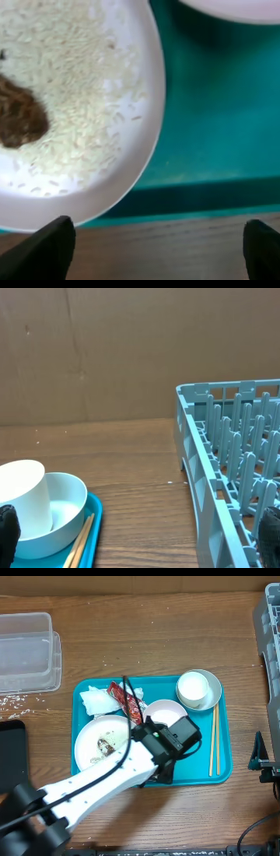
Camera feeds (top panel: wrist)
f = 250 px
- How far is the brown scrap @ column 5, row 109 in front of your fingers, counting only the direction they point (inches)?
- Something like 1.8 in.
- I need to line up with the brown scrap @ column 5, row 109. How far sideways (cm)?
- 7.6 cm to the left, roughly.
